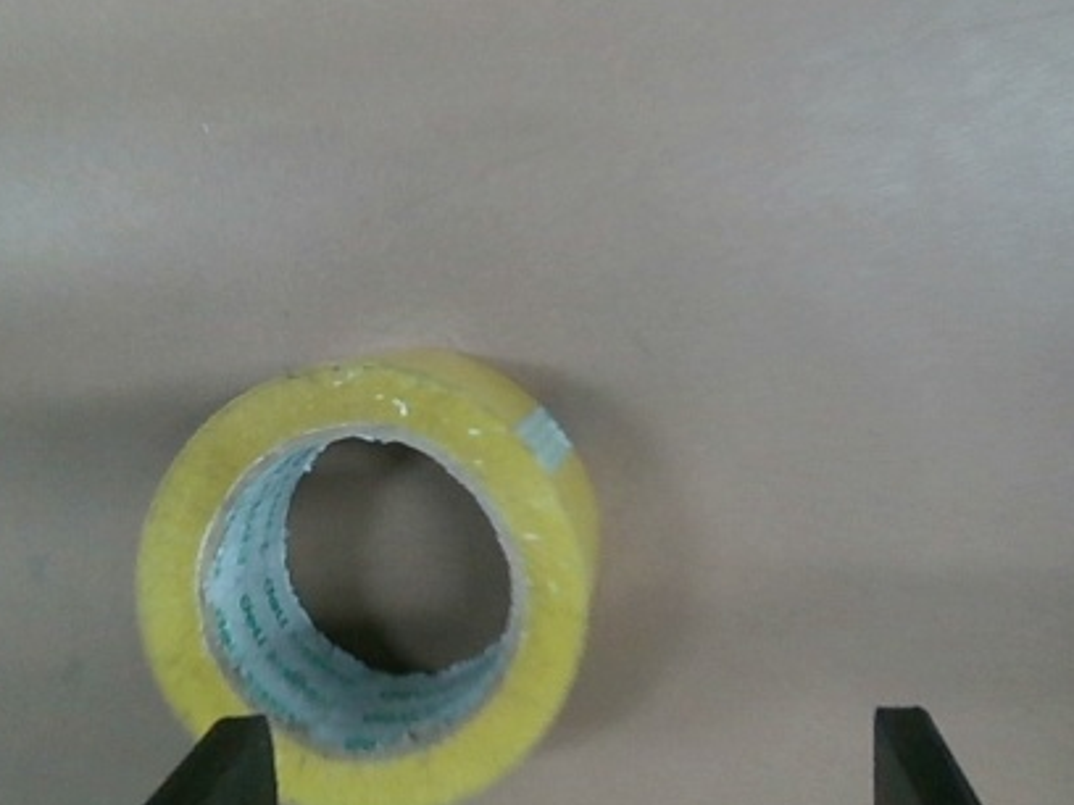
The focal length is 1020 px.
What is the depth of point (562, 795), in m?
0.281
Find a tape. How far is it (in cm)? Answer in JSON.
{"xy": [369, 743], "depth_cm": 24.0}
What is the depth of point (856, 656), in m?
0.276
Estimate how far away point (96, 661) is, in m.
0.281
